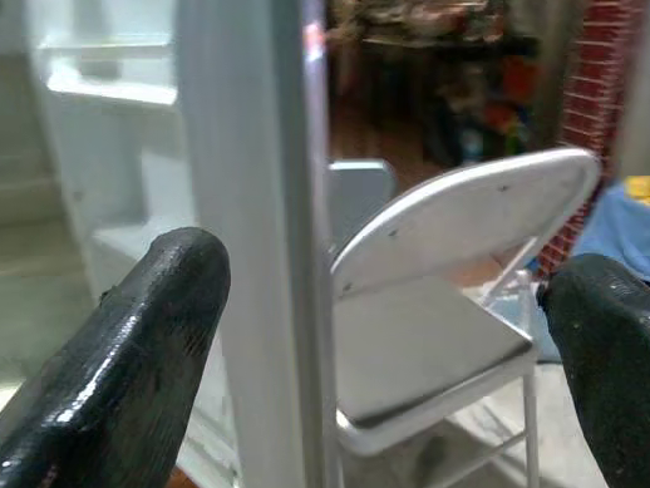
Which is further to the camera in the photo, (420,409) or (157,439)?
(420,409)

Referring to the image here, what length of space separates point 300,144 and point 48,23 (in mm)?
378

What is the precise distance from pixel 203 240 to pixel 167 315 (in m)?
0.023

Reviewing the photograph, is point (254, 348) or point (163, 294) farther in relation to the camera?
point (254, 348)

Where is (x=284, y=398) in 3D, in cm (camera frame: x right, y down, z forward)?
(-5.0, 19.4, 62.8)

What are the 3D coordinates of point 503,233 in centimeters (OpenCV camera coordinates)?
(28.2, -1.5, 77.9)

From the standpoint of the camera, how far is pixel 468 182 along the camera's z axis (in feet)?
1.990

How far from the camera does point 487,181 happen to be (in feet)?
2.064

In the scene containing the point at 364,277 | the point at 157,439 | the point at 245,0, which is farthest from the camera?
the point at 364,277

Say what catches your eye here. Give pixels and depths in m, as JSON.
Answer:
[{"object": "white folding chair", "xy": [443, 319], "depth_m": 0.868}]

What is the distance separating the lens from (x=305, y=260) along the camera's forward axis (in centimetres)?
55.4

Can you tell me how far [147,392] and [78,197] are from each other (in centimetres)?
72.1

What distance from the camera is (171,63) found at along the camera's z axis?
0.436m

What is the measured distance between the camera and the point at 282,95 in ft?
1.559

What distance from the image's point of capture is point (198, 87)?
453mm

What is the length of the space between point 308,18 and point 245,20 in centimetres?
5.6

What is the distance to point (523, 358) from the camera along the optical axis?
87.1 centimetres

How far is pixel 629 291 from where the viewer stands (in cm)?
7.8
